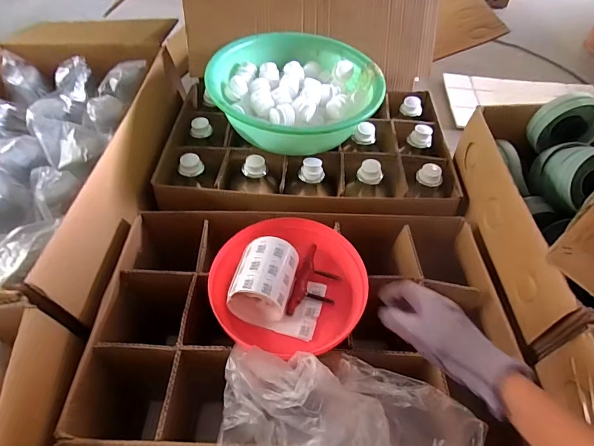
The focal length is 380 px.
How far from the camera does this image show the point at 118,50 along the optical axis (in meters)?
1.018

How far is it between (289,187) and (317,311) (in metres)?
0.319

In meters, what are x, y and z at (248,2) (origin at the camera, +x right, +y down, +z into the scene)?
(-0.113, -0.518, 0.888)

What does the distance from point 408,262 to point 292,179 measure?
30.0 cm

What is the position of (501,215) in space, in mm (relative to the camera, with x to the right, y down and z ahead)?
(345, -13, 636)

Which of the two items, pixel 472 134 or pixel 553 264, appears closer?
pixel 553 264

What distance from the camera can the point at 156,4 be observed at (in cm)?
172.5

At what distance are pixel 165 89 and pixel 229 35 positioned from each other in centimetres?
20.3

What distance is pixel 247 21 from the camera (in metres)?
0.904

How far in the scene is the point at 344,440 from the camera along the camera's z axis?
44.6 centimetres

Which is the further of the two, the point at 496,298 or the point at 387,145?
the point at 387,145

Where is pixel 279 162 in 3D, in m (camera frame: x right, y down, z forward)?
(-0.038, -0.132, 0.820)

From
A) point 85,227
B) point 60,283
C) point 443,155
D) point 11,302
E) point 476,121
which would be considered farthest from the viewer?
point 443,155

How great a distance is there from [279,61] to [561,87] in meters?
1.339

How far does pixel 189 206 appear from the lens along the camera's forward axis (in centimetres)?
76.7

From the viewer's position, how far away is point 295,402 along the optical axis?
42.3 centimetres

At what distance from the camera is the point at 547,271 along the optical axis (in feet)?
1.693

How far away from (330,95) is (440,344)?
0.602m

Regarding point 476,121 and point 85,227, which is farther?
point 476,121

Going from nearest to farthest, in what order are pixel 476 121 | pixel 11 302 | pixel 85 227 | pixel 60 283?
pixel 11 302, pixel 60 283, pixel 85 227, pixel 476 121

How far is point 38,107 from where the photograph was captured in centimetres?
85.2

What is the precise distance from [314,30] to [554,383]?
85.0cm

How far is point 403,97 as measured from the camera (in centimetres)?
95.7
